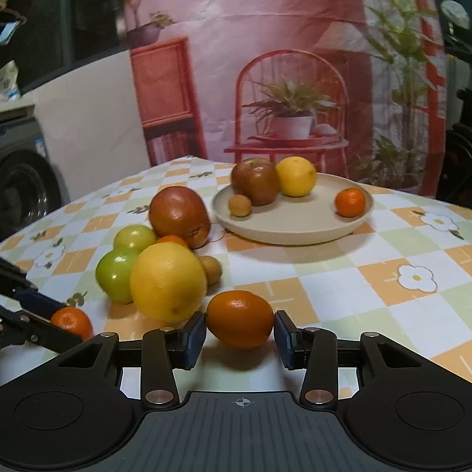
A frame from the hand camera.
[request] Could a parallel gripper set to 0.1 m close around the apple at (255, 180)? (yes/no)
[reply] Yes.
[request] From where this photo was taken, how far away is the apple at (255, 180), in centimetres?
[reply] Roughly 32.2 cm.
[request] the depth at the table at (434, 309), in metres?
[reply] Roughly 0.168 m.
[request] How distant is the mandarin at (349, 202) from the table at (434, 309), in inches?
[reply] Roughly 6.2 in.
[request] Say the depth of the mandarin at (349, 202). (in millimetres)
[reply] Roughly 287 mm.
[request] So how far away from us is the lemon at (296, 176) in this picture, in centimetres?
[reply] Roughly 33.6 cm.
